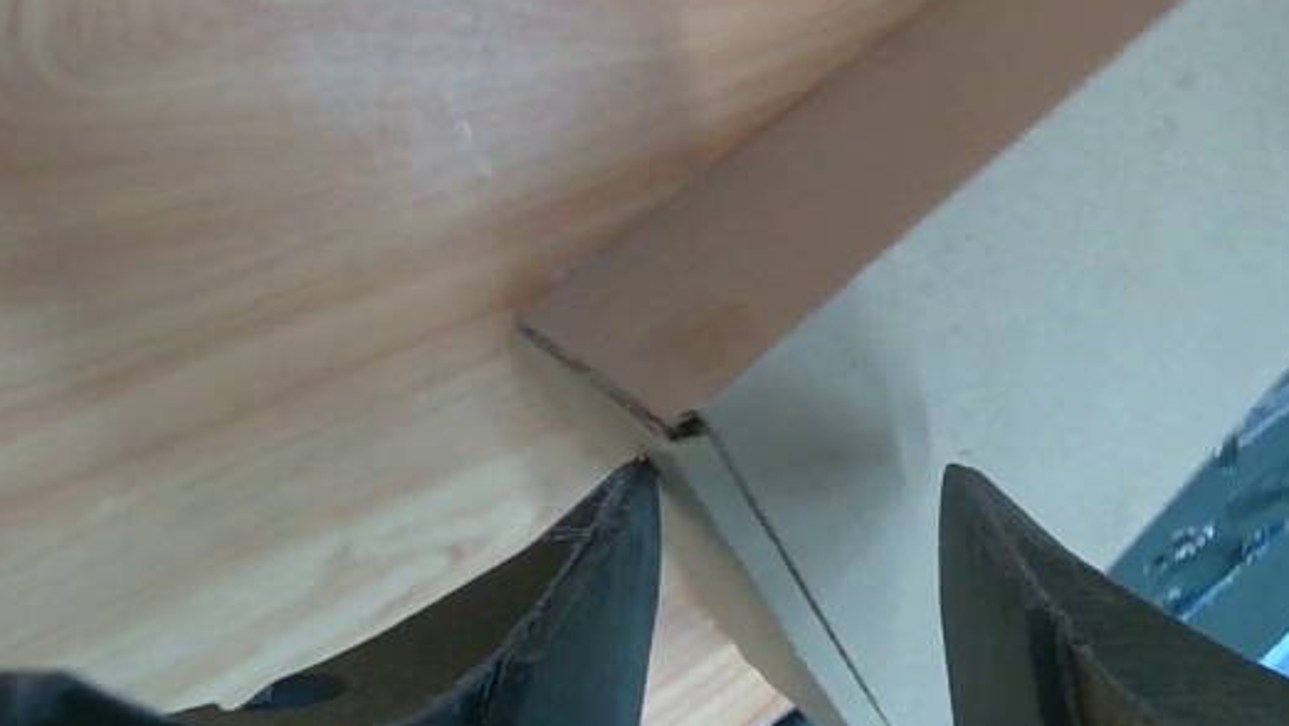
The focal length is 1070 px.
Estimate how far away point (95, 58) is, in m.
0.124
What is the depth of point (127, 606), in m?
0.145
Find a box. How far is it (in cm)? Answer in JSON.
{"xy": [1008, 262], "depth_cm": 15.6}
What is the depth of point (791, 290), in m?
0.142
